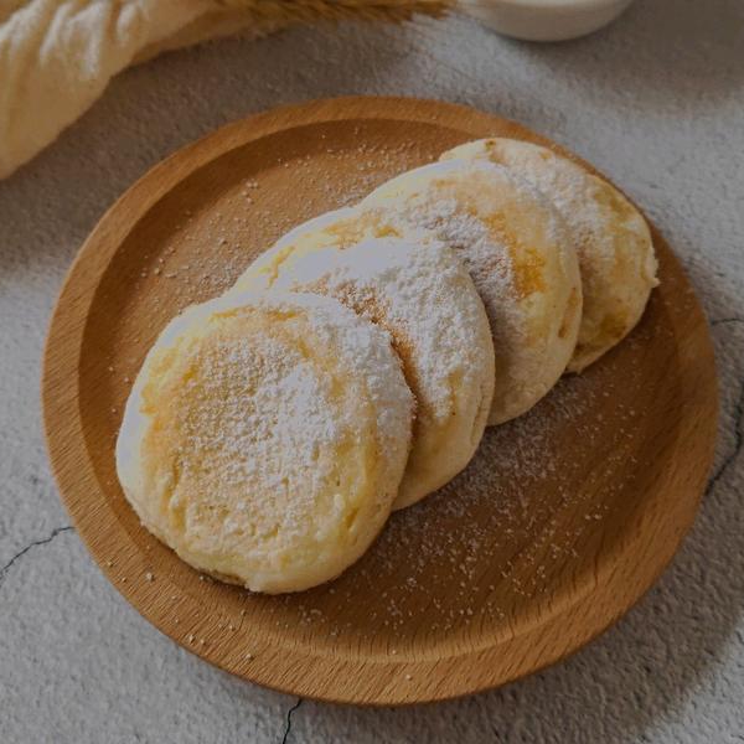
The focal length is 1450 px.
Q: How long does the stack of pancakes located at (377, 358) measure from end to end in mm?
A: 168 mm.
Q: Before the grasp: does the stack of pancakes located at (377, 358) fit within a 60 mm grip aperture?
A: No.
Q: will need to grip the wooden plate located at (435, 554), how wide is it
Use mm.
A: 203 mm.
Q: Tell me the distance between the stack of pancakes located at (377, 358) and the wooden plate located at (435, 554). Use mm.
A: 65 mm.
